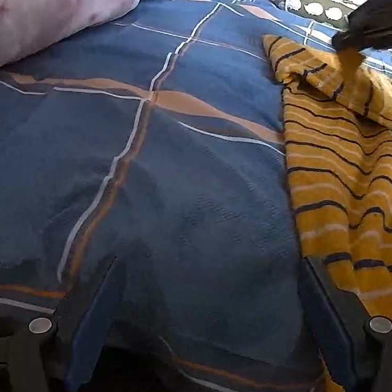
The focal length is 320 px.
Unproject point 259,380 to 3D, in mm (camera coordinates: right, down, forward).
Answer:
(34, 105, 157)

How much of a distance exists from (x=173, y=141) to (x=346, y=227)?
0.140m

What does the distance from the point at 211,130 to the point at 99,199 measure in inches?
4.75

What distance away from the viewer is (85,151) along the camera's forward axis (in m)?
0.209

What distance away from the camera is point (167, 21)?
441 millimetres

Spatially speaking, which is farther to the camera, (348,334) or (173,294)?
(173,294)

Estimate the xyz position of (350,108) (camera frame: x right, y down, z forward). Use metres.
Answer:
(0.184, -0.103, 0.340)

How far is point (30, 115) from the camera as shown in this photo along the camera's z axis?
22.4 cm

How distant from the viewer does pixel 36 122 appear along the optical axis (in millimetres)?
218

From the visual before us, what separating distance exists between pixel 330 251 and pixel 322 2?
0.676 metres

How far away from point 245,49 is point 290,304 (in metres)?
0.369

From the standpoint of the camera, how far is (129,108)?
0.256 meters

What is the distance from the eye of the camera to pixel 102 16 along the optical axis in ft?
1.133

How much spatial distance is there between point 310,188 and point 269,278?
7.8 centimetres

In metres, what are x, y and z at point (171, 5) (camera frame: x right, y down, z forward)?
(-0.048, -0.338, 0.494)

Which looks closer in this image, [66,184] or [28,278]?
[28,278]

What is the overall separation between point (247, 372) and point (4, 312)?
0.134 m

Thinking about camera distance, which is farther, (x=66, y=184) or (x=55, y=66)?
(x=55, y=66)

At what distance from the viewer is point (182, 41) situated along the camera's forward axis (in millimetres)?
387

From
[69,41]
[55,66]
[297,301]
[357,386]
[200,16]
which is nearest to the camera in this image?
[357,386]

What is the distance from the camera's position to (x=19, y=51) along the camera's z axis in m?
0.257

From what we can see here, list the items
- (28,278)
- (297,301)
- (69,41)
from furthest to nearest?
(69,41) > (297,301) > (28,278)

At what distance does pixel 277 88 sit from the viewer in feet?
1.152
